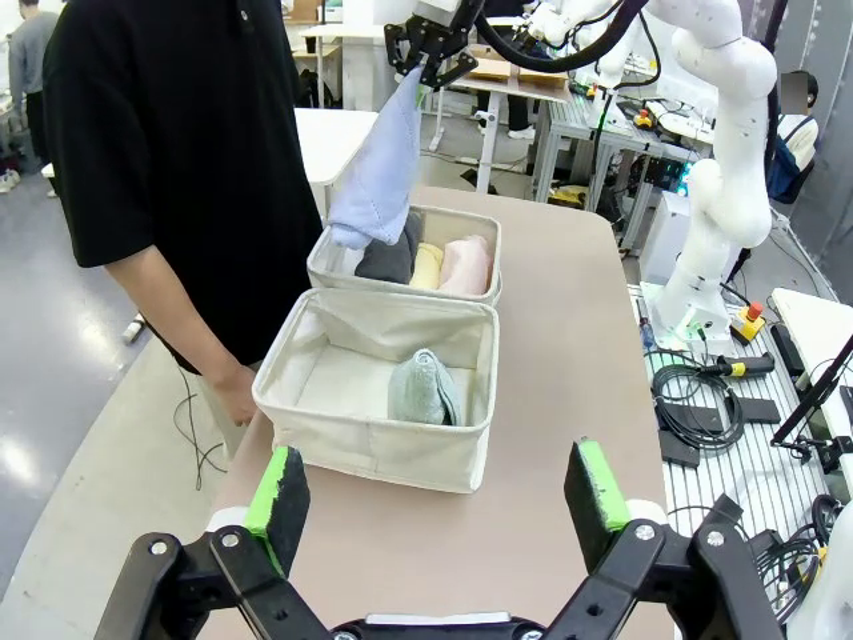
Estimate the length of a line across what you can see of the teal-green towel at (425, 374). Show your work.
True size ≈ 8.5 cm
Endpoints: (425, 348), (425, 423)
Size in pixels = 423 - 348 = 75 px
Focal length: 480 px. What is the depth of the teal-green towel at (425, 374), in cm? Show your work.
Distance from the camera = focal length · true size / size in pixels = 480 · 8.5 / 75 = 54.4 cm
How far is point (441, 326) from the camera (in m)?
0.686
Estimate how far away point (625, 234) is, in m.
2.417
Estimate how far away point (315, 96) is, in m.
3.665
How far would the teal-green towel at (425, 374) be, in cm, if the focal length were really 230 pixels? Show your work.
Distance from the camera = focal length · true size / size in pixels = 230 · 8.5 / 75 = 26.1 cm
